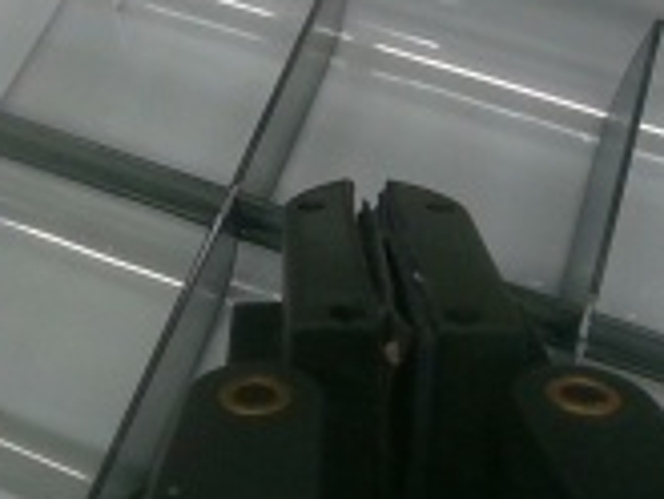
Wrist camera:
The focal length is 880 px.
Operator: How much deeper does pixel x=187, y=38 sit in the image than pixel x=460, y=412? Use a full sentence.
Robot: The depth of pixel x=187, y=38 exceeds that of pixel x=460, y=412 by 10.4 centimeters.
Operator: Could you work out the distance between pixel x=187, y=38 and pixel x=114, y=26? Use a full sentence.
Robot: The Euclidean distance from pixel x=187, y=38 to pixel x=114, y=26 measures 1.6 centimeters.
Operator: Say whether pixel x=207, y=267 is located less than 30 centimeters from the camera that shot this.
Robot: Yep.
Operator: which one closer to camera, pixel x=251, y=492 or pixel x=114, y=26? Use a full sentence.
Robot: Of pixel x=251, y=492 and pixel x=114, y=26, the shallower in depth is pixel x=251, y=492.
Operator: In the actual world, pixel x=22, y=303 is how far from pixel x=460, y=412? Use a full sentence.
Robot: From pixel x=22, y=303 to pixel x=460, y=412 it is 10.6 centimeters.
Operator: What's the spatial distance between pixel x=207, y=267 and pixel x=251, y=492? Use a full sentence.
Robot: The direct distance between pixel x=207, y=267 and pixel x=251, y=492 works out to 8.1 centimeters.
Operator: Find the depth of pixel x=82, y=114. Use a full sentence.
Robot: As far as I can tell, pixel x=82, y=114 is 17.5 centimeters from the camera.
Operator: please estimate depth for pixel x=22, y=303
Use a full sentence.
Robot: The camera is separated from pixel x=22, y=303 by 15.9 centimeters.
